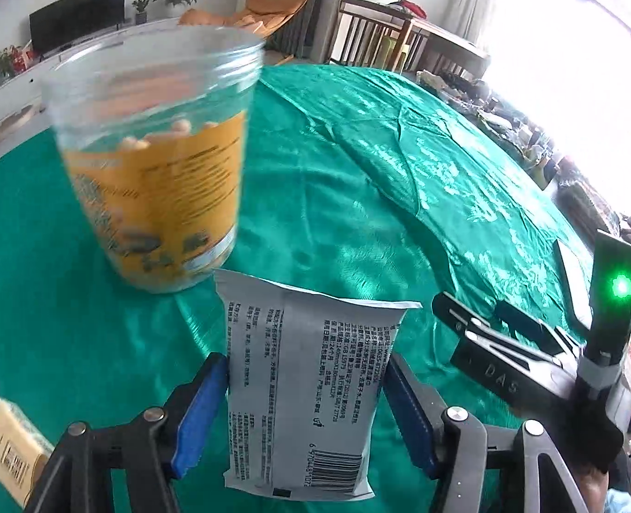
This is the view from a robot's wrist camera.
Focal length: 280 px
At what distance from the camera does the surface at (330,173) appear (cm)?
28cm
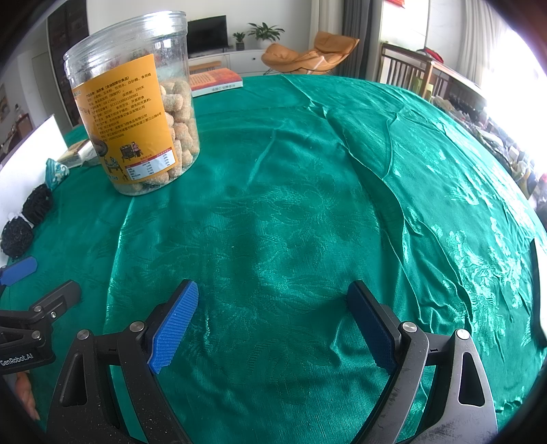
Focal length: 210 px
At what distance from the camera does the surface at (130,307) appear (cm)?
11cm
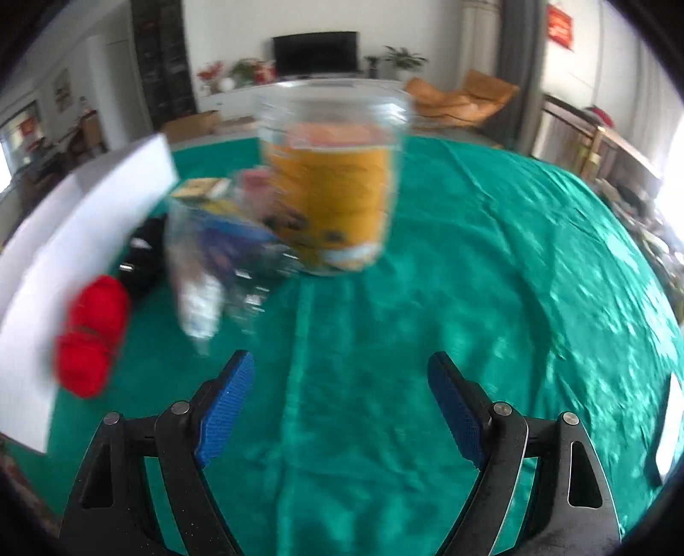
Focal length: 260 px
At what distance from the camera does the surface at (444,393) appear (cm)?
9cm
